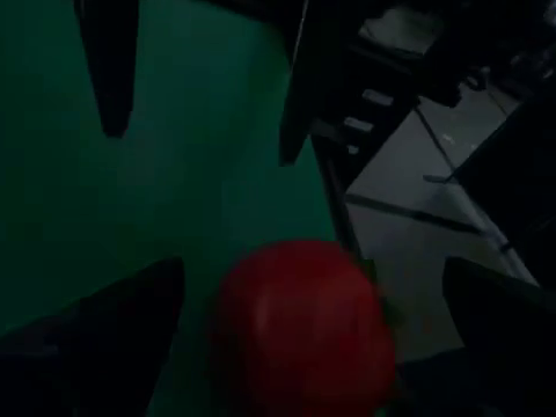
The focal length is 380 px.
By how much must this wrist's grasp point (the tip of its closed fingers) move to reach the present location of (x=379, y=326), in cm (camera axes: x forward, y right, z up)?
(0.7, 1.9, -1.7)

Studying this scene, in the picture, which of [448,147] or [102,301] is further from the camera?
[448,147]

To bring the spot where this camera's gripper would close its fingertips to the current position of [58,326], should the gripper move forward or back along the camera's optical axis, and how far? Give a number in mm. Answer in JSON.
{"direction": "back", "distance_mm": 44}

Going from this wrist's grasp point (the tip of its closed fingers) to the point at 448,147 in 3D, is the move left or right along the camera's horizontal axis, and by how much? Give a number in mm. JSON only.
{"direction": "right", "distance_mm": 1006}

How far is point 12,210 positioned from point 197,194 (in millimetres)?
84

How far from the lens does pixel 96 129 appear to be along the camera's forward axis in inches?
8.40

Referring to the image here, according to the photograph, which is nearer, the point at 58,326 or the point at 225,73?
the point at 58,326

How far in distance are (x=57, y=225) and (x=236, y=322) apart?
0.103 metres

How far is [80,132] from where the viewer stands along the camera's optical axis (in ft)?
0.678

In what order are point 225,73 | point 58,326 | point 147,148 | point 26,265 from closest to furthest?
point 58,326 → point 26,265 → point 147,148 → point 225,73

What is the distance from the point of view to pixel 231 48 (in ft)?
1.111

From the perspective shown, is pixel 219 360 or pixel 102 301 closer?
pixel 102 301

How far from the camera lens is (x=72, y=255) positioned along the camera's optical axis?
160mm

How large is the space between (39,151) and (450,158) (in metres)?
2.230

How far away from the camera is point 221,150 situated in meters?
0.242

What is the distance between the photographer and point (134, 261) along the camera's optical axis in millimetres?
169

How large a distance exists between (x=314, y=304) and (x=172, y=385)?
7.1 centimetres

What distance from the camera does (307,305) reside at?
0.110 meters

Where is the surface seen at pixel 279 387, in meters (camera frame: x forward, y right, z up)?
(0.104, 0.001, -0.050)

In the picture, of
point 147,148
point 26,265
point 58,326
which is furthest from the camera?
point 147,148

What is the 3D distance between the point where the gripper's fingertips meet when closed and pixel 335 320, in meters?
0.013

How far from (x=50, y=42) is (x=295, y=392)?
26.4 centimetres

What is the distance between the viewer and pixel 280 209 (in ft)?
0.742

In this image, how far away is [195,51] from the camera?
1.018 ft

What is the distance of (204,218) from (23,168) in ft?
0.286

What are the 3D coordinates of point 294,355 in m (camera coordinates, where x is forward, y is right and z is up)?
(0.105, 0.005, -0.041)

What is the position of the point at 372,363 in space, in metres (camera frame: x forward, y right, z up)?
(0.110, 0.028, -0.046)
